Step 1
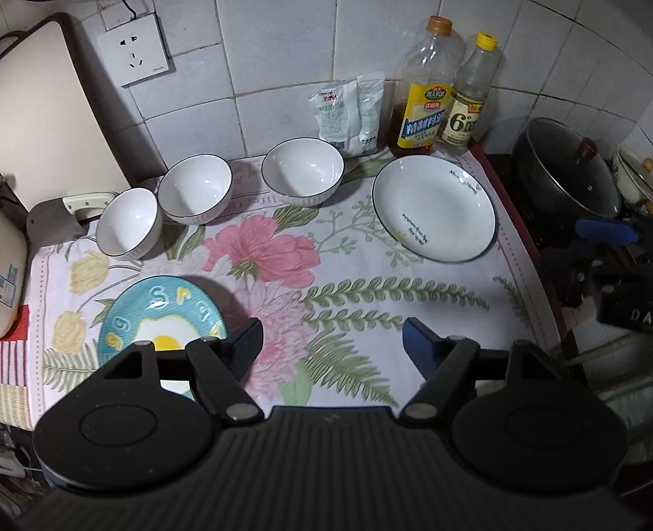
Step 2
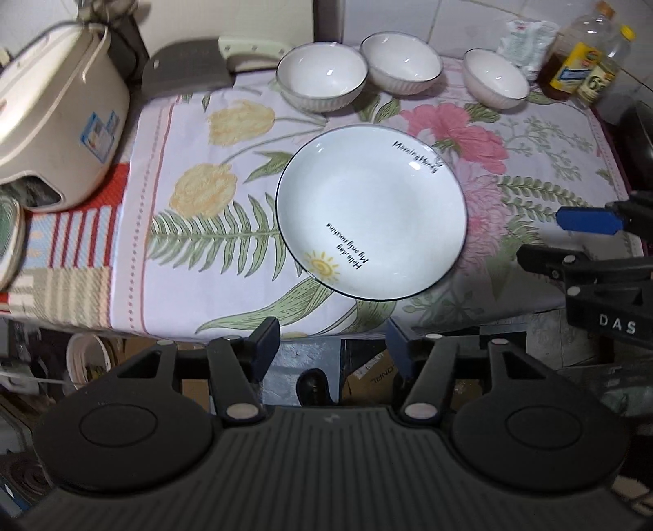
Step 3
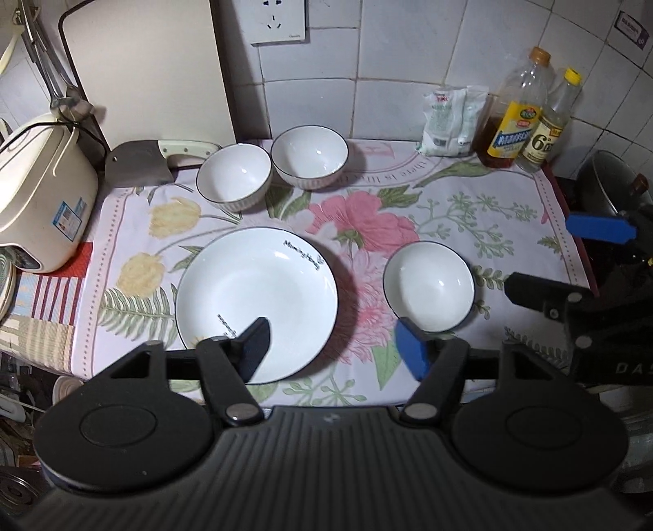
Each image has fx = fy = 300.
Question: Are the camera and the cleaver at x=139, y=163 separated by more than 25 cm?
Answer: Yes

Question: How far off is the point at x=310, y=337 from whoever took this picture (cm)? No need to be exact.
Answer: 35 cm

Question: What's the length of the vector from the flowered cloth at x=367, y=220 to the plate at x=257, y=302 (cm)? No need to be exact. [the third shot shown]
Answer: 20 cm

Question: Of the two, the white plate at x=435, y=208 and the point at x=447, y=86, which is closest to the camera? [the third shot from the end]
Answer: The point at x=447, y=86

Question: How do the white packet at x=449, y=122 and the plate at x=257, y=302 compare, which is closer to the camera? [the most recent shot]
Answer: The plate

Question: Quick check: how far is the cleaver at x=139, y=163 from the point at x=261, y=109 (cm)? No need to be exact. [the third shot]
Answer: 24 cm

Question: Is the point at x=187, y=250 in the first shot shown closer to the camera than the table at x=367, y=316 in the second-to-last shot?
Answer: No

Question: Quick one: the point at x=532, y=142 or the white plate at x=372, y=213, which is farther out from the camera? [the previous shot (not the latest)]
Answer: The point at x=532, y=142

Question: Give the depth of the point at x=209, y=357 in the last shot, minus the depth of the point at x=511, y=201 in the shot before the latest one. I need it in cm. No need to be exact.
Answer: -28 cm

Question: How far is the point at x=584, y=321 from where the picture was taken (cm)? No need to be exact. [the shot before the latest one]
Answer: 10 cm

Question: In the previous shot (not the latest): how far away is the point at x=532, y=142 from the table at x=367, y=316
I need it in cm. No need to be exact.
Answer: 39 cm

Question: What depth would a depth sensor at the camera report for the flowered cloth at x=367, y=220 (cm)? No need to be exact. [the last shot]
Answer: 46 cm

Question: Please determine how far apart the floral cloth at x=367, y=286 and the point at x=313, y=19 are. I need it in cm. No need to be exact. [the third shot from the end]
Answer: 37 cm

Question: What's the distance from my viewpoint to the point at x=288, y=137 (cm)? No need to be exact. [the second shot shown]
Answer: 38 cm

